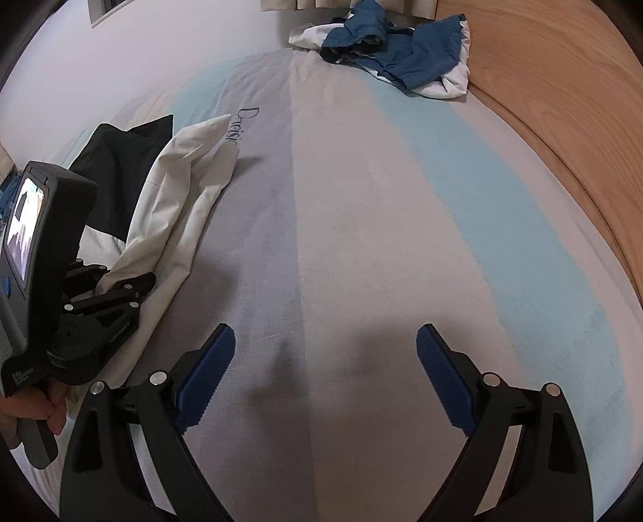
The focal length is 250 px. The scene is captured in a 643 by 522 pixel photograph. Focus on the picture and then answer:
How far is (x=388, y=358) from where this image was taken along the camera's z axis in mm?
165

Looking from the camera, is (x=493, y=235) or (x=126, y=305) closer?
(x=126, y=305)

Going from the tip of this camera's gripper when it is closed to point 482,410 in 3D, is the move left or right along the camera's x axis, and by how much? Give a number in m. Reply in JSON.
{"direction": "right", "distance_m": 0.048}

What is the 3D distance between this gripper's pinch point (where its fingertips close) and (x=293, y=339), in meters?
0.055

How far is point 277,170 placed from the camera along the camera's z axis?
0.281 m

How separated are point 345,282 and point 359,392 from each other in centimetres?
8.3

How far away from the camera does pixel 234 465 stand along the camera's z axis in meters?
0.125

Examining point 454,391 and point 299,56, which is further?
point 299,56

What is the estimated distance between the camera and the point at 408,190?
0.252m

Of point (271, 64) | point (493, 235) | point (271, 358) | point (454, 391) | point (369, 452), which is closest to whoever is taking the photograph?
point (454, 391)

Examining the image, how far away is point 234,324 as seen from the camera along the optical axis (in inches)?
7.17

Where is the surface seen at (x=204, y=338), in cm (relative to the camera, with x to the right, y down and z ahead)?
(-9.6, 6.0, 17.6)

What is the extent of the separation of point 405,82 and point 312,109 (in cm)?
18.8

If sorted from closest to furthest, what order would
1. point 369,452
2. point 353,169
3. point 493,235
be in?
point 369,452 → point 493,235 → point 353,169

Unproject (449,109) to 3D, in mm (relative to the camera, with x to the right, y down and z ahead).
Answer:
(223, -276, 354)

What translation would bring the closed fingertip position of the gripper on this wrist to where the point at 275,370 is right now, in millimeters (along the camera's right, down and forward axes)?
(-37, 40, 34)

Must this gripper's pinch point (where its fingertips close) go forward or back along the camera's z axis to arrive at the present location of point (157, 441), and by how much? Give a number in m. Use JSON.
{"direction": "back", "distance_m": 0.088}

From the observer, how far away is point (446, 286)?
0.620 feet

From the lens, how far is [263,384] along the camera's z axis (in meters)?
0.159

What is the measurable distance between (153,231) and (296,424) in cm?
20.3

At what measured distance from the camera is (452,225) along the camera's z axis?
22.4 centimetres

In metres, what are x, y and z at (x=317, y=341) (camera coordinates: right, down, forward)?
(-0.006, 0.057, 0.173)

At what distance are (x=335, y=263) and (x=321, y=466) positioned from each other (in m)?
0.155

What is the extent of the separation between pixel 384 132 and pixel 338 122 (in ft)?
0.235

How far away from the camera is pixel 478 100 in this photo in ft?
1.251

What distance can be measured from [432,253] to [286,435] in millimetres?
184
